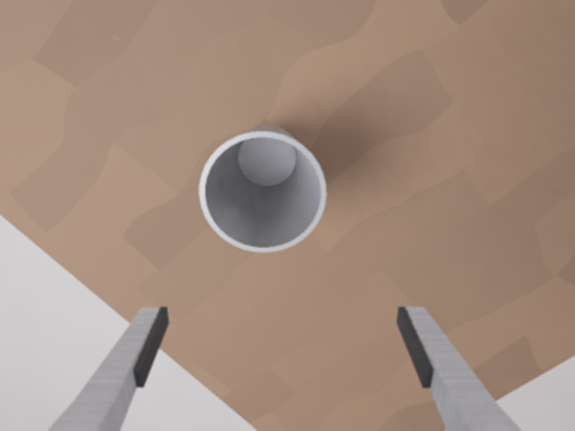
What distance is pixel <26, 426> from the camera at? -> 58.7 inches
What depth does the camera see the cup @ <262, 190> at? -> 13.0 inches
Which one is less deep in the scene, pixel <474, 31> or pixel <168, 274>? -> pixel <474, 31>
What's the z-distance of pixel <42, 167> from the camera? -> 13.1 inches
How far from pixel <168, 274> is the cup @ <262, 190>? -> 4.8 inches
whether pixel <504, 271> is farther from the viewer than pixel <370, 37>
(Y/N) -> Y
